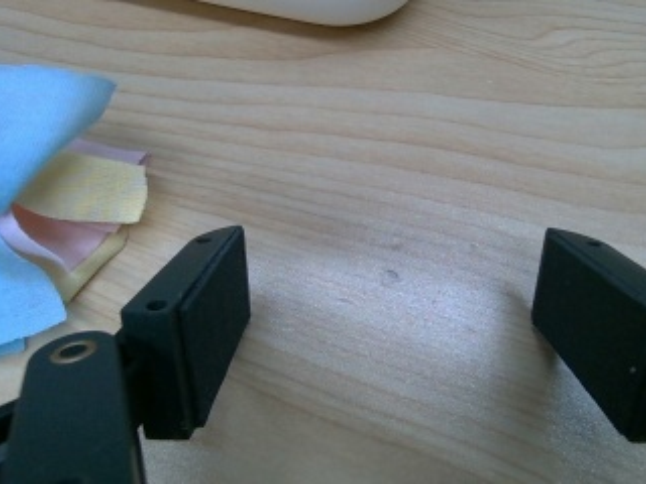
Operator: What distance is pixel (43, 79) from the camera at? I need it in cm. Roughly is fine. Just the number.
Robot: 10
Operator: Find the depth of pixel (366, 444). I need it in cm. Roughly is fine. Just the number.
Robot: 9
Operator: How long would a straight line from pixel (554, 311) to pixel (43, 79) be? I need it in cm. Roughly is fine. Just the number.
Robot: 12
